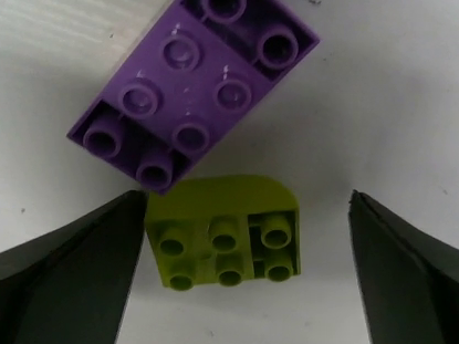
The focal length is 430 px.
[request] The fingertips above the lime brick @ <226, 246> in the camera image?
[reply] yep
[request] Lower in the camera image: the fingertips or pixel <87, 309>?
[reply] pixel <87, 309>
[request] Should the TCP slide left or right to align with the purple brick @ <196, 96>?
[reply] left
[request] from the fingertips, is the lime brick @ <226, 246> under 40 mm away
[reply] yep
